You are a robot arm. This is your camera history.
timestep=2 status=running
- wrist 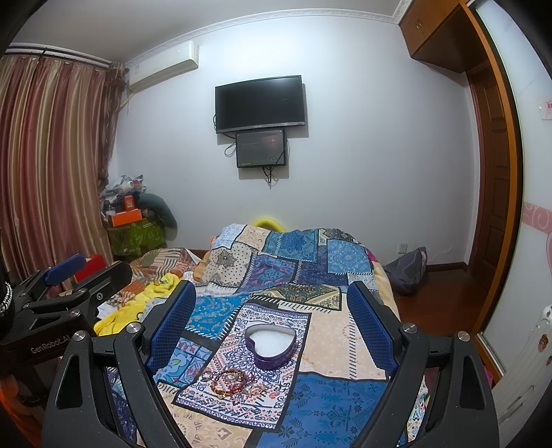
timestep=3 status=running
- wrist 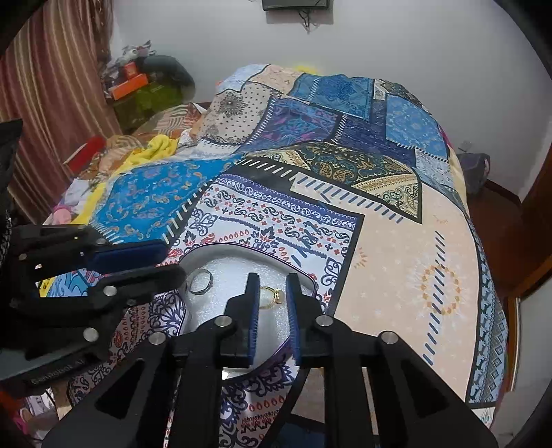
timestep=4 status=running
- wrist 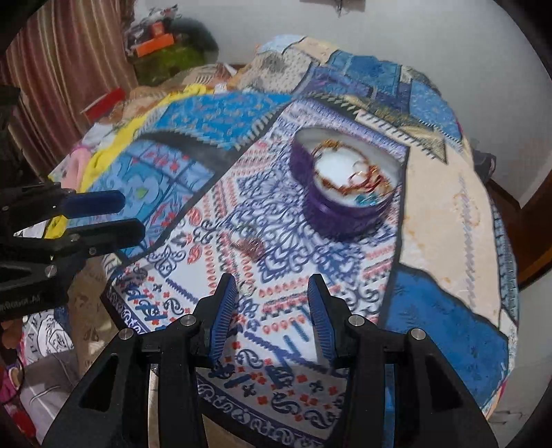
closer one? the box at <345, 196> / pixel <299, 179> The box at <345, 196>
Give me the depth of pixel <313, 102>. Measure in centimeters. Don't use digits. Twenty-five centimetres
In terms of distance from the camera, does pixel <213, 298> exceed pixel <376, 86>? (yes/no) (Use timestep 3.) No
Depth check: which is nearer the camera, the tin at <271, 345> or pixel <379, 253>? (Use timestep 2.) The tin at <271, 345>
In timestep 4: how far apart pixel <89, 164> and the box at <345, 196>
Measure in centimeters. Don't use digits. Fifty-one centimetres
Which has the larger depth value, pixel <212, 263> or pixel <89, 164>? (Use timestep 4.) Pixel <89, 164>
